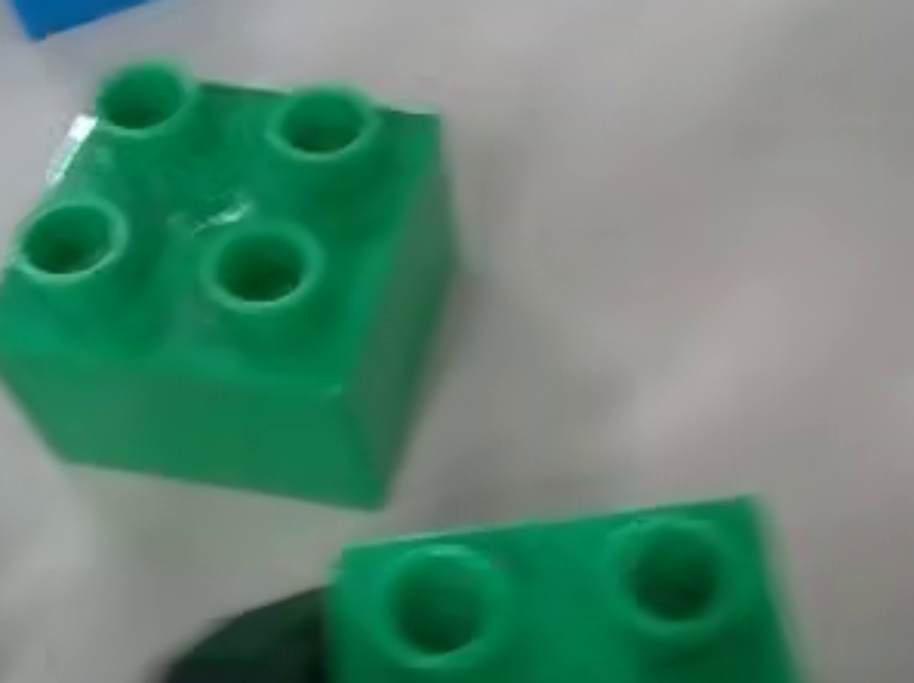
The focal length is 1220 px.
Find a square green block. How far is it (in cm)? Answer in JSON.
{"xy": [216, 303], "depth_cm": 9.8}
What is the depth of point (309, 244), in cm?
10.0
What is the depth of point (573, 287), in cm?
12.7
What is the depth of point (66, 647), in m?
0.112
